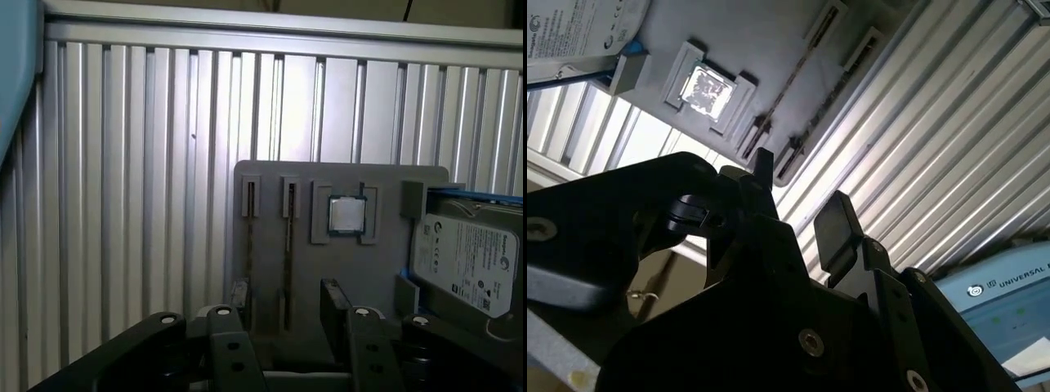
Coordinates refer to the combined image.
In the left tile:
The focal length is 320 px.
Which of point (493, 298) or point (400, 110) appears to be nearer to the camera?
point (493, 298)

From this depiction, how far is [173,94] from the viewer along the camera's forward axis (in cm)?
29.9

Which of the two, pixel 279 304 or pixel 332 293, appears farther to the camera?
pixel 279 304

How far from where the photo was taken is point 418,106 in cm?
30.9

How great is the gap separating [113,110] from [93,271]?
0.510ft

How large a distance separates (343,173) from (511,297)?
0.156 meters

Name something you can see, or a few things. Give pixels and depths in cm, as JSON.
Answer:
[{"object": "ribbed aluminium table", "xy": [123, 163], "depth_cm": 30.3}, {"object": "grey holder", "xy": [376, 278], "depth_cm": 31.4}, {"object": "square processor chip", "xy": [347, 214], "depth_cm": 29.6}, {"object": "ram", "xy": [288, 237], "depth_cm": 30.2}, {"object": "hard drive", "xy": [465, 261], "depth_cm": 23.3}]

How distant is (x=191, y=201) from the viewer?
309mm

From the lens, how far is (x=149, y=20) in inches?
11.43

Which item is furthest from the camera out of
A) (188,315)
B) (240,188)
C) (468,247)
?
(188,315)

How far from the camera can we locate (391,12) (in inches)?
12.23

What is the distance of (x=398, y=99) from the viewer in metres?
0.308

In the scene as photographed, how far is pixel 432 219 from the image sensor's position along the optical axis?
275 millimetres

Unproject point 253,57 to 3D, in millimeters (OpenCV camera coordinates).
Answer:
(-8, -133, 298)

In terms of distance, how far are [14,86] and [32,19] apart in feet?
0.184

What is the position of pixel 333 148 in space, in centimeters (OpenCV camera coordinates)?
(6.8, -4.9, 30.8)

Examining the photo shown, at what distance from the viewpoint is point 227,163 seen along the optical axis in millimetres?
307

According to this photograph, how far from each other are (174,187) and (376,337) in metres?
0.250
